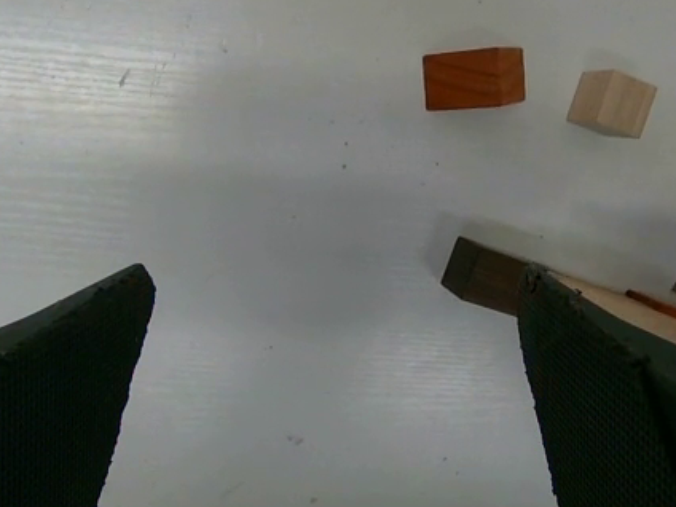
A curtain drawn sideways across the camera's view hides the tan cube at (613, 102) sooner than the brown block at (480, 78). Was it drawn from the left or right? right
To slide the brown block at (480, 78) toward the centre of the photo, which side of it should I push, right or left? right
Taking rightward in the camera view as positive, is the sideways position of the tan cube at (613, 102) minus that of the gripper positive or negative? positive
